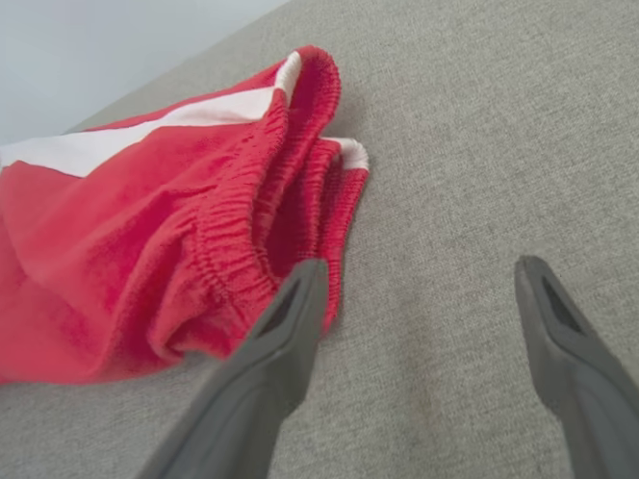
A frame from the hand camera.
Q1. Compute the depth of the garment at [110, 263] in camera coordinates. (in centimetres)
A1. Looks like 20.4 centimetres.

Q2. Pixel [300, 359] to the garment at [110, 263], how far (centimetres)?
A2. They're about 13.5 centimetres apart.

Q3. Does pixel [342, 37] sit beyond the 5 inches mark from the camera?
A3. yes

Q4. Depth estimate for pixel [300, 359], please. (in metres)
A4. 0.093 metres.

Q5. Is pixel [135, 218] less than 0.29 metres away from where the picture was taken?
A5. yes

